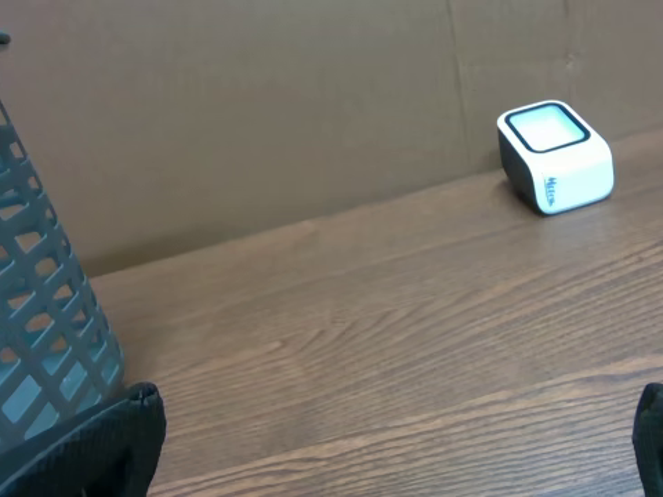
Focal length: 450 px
What is the depth gap between the gripper fingertips and the grey basket near (35, 354), along the approach direction only?
Roughly 13.3 cm

Is the grey basket near (35, 354) sitting left or right of the fingertips?
Left

